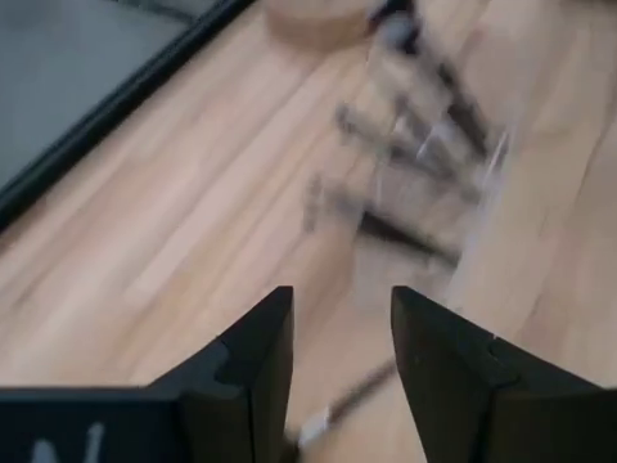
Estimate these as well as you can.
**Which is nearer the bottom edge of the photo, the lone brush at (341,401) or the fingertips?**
the lone brush at (341,401)

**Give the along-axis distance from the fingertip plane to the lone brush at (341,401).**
about 10.5 cm

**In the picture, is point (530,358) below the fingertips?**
yes

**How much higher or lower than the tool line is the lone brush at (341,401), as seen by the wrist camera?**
down 12.5 cm

